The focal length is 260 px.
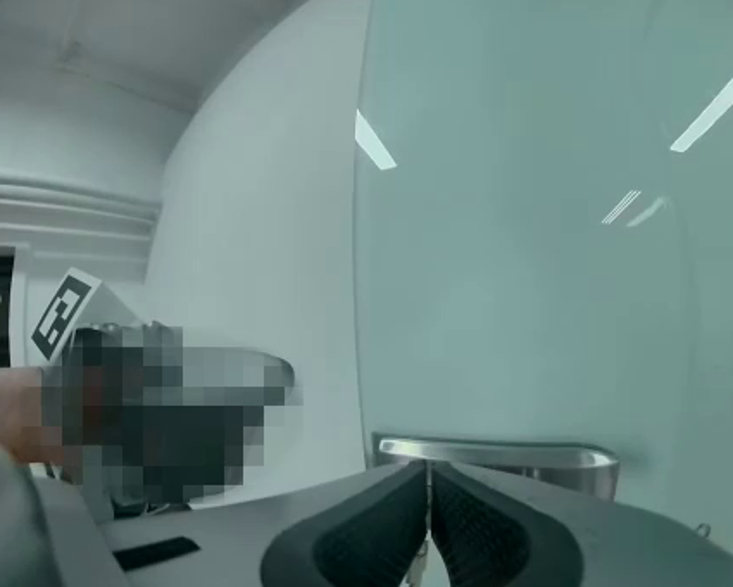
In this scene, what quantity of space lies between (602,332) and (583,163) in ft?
0.367

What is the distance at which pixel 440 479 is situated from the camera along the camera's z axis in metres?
0.079

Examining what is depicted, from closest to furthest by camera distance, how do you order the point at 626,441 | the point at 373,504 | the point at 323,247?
the point at 373,504
the point at 626,441
the point at 323,247

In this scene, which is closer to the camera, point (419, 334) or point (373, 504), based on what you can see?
point (373, 504)

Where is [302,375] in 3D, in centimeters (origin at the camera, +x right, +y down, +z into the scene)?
(-5.8, 7.1, 22.7)

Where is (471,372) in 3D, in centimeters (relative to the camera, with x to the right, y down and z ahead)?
(6.6, 4.9, 15.0)

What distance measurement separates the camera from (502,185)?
0.154 metres

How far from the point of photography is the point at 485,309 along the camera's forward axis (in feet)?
0.493

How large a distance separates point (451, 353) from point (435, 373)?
18mm

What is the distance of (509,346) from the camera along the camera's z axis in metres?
0.139

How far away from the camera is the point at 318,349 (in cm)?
21.9

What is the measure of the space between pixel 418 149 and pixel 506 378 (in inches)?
7.12

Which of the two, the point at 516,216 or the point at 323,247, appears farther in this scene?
the point at 323,247

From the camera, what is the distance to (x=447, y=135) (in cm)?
18.1

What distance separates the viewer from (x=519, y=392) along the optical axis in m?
0.132

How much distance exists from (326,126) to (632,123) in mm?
265

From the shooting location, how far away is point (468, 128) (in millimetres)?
173

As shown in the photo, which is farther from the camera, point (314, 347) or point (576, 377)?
point (314, 347)

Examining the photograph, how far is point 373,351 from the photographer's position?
0.619ft

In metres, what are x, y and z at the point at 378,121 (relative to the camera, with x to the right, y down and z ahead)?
(0.005, -0.154, 0.218)

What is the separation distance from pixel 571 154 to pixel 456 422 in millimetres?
197

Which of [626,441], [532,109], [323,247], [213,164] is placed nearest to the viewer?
[626,441]

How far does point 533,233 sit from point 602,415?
121 millimetres
